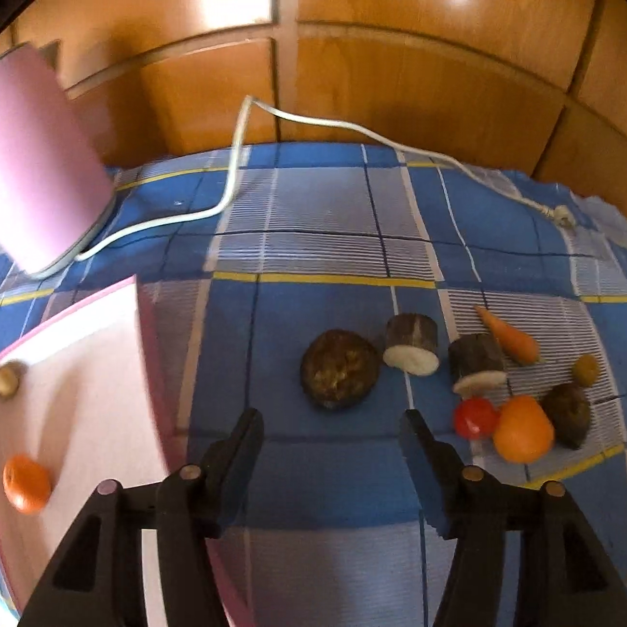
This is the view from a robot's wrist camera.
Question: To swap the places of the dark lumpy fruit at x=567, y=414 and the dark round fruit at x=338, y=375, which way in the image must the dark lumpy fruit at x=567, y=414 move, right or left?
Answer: left

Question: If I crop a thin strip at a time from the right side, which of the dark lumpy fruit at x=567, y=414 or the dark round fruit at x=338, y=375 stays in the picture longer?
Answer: the dark round fruit

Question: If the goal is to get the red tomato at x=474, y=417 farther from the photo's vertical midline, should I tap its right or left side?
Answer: left

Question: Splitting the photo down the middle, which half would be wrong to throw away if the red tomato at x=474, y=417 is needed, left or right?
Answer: right

